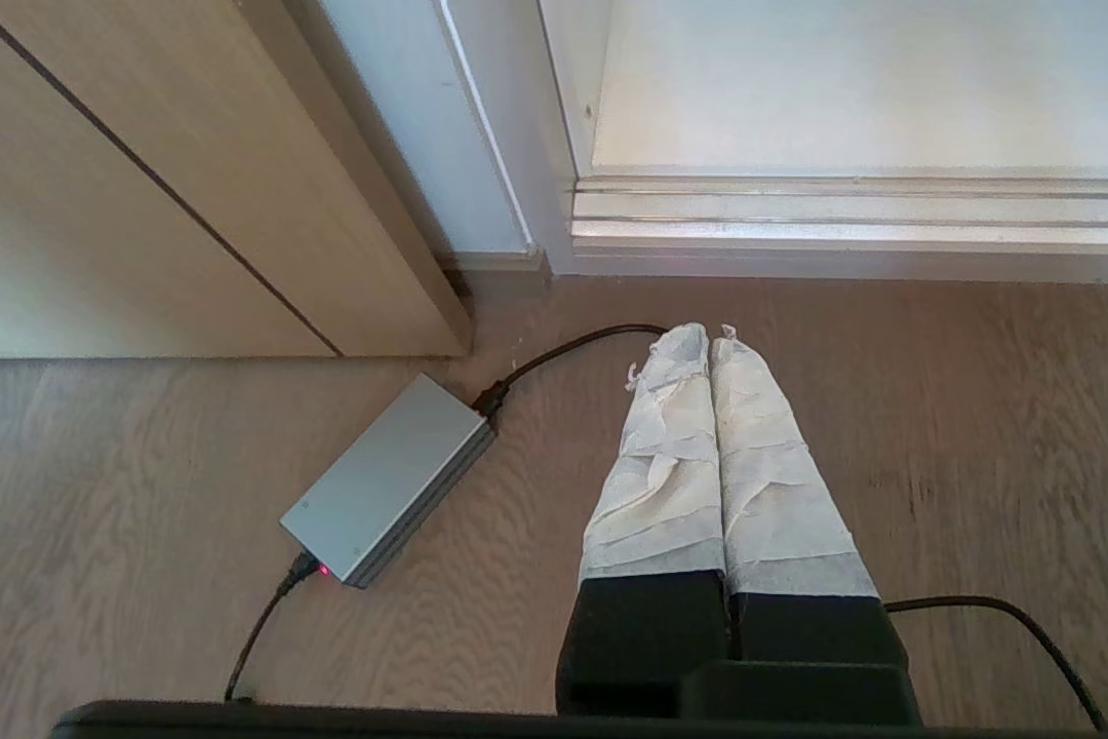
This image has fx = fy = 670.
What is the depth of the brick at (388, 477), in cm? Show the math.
True span ~ 21.4 cm
Opposite edges: (317, 560), (458, 399)
Apparent span = sqrt((458 - 317)**2 + (560 - 399)**2) = 214 px
Distance from the camera = focal length * true span / apparent span = 670 * 21.4 / 214 = 67.0 cm
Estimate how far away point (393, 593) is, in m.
0.711
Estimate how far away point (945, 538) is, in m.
0.704
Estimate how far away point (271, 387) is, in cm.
82.0
